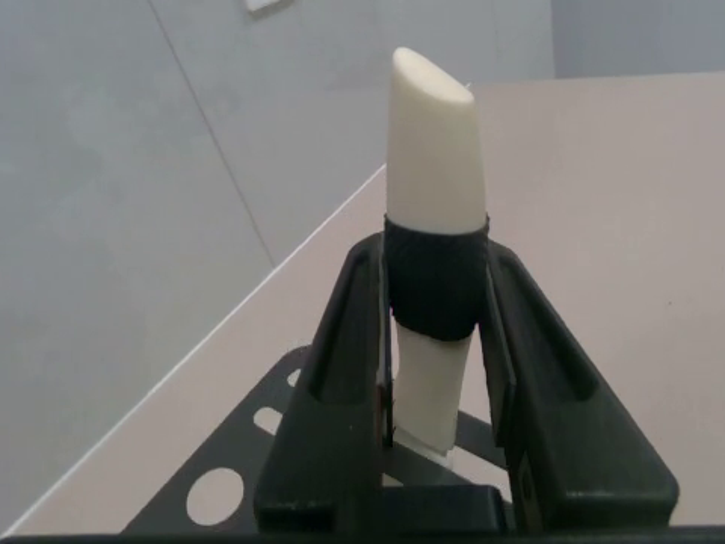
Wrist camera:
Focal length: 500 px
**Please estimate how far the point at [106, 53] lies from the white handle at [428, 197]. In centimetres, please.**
42.2

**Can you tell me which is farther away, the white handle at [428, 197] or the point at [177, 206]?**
point at [177, 206]

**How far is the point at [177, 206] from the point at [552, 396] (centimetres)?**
47.0

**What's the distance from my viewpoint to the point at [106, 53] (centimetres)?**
41.2

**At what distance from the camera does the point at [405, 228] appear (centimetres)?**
9.6

